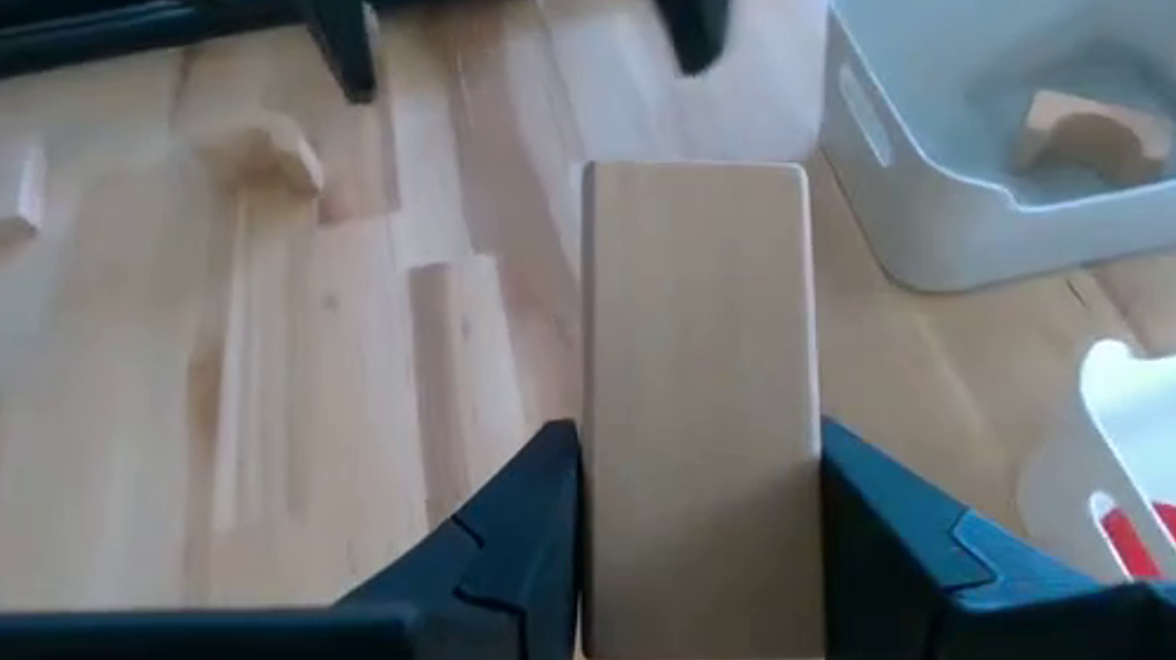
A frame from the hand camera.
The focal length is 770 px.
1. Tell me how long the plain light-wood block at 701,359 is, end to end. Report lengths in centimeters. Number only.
6.2
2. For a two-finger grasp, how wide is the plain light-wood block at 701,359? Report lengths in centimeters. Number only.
2.9
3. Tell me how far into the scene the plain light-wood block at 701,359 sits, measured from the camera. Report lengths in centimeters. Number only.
9.6
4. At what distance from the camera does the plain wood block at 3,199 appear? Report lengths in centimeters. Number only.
40.3
